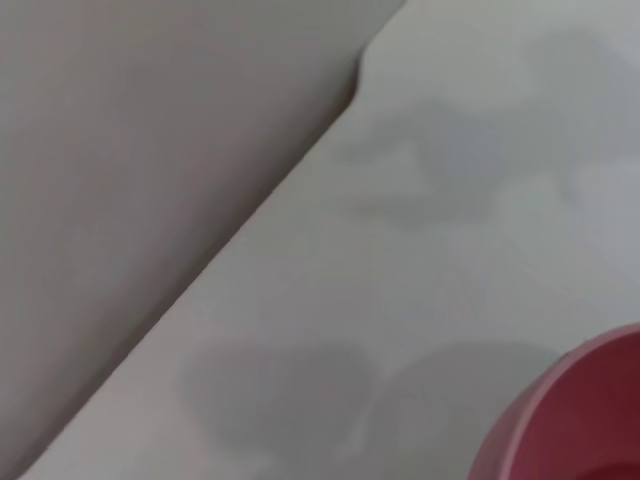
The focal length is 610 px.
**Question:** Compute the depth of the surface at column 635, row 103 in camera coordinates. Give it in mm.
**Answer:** 391

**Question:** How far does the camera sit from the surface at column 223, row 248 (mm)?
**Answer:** 386

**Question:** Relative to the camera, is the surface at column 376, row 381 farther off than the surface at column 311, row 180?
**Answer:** No

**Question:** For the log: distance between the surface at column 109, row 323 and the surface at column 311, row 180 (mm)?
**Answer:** 155

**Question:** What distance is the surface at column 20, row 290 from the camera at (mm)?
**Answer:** 303

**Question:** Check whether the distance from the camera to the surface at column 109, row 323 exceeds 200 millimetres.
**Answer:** Yes

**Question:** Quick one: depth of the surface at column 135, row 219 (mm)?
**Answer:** 343

